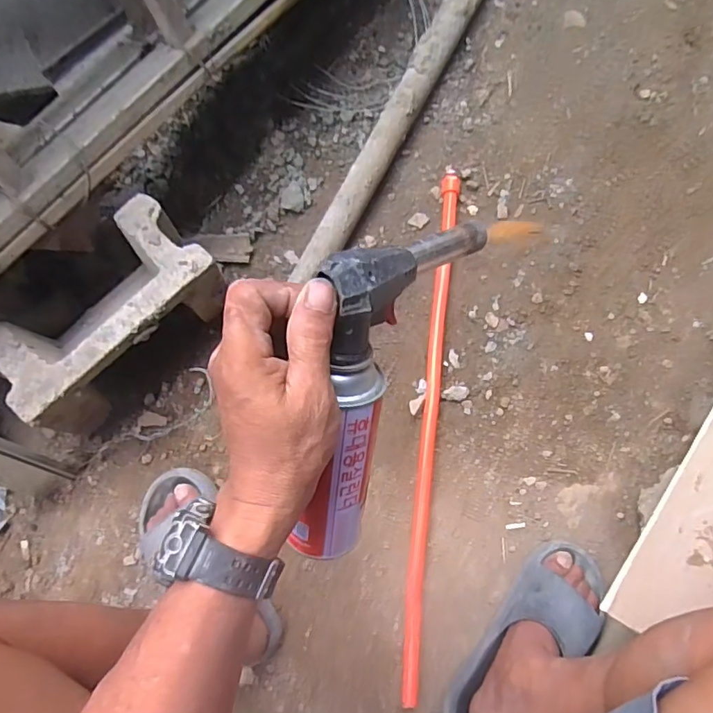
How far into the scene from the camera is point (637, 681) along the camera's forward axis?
14.04 inches

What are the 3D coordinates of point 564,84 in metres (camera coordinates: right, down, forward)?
(0.342, -0.435, 0.901)

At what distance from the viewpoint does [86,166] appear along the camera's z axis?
2.227 ft

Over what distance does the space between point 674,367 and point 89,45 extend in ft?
3.103

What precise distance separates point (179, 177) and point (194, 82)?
190 mm

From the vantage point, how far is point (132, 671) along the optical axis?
26.3 centimetres

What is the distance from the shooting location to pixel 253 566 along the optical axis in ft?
0.944

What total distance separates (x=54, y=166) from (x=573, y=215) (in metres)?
0.717

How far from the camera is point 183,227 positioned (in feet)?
2.886

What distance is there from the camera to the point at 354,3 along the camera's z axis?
96.7 centimetres

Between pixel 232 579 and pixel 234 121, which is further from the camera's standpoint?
pixel 234 121

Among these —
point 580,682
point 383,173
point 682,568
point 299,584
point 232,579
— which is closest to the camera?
point 232,579

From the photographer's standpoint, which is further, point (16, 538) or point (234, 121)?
point (234, 121)

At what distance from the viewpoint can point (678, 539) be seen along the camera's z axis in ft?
1.636

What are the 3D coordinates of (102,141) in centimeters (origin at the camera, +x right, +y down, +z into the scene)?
(-30.5, -25.5, 68.6)

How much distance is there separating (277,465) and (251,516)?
1.36 inches

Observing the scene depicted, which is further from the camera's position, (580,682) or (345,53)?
(345,53)

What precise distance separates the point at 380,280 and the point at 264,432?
11.0 centimetres

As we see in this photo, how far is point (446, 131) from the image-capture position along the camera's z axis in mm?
898

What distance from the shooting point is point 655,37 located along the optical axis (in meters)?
0.913

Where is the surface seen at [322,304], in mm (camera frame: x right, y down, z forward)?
(-18, -27, 296)

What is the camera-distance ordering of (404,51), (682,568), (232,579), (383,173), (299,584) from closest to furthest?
(232,579) → (682,568) → (299,584) → (383,173) → (404,51)

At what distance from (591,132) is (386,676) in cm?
87.9
